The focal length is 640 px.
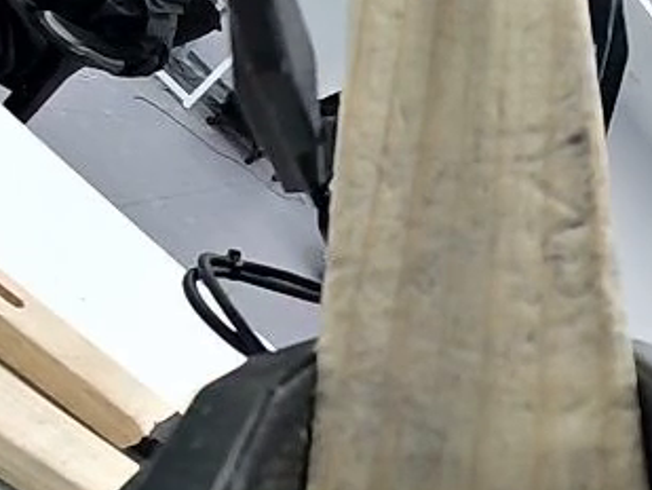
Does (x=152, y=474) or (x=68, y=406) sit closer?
(x=152, y=474)

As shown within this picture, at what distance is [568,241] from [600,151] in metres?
0.016

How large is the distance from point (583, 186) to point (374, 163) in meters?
0.031

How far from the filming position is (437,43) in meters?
0.105

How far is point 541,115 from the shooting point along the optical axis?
0.093 meters

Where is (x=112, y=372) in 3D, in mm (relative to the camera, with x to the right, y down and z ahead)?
(-112, 70, 372)

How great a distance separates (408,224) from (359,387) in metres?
0.024

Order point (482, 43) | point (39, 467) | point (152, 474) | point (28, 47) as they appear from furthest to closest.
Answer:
point (28, 47) → point (39, 467) → point (482, 43) → point (152, 474)

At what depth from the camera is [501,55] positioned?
100 mm

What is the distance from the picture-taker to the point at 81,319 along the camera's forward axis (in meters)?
0.453

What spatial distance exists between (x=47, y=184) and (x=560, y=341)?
555mm

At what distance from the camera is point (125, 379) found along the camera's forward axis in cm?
37.5

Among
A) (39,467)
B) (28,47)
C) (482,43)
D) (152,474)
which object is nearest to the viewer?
(152,474)

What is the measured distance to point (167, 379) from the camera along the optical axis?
1.530 ft

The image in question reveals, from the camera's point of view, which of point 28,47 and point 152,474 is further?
point 28,47

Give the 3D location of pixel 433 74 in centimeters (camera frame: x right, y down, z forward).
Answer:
(1.7, -2.7, 10.2)

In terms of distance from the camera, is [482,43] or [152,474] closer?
[152,474]

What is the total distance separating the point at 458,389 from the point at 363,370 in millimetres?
13

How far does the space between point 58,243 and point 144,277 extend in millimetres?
75

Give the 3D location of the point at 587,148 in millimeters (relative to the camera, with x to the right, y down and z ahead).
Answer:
(38, -14, 88)

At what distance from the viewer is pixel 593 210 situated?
8.3 centimetres

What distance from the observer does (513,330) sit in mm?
79

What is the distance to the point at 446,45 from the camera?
0.341 feet
